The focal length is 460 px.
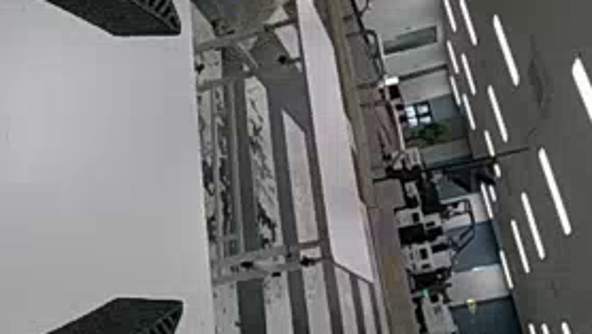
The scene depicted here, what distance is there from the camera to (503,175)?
8606mm

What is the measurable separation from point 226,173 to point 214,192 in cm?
20.3

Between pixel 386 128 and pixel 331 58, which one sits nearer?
pixel 331 58

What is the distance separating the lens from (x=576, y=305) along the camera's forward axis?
21.131 ft

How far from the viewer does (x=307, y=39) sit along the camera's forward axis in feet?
5.788

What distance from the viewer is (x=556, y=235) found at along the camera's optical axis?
6535mm

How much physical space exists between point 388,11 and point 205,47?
7.111 meters

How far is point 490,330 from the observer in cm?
1007.6

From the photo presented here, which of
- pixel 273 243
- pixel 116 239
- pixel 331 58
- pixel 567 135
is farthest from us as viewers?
pixel 567 135

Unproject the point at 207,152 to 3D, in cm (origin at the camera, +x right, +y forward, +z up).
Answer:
(-44.4, 244.8, 7.7)

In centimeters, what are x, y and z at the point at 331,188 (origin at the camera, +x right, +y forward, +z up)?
(12.0, 152.4, -7.0)

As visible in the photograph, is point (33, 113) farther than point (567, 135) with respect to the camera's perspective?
No

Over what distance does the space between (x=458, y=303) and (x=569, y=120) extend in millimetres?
6623

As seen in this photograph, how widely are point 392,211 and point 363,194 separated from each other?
49.55 inches

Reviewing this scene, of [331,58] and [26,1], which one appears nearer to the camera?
[26,1]

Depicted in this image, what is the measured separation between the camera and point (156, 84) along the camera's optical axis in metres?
0.654

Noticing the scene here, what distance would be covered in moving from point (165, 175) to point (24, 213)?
0.218 metres

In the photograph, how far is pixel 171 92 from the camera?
68.8cm

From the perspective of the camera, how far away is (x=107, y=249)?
0.491 meters

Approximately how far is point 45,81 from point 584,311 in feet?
24.351

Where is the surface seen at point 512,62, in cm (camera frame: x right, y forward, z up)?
(334.4, 679.4, 161.9)

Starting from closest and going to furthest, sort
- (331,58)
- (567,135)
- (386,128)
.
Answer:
(331,58), (567,135), (386,128)

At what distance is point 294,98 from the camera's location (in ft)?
14.132
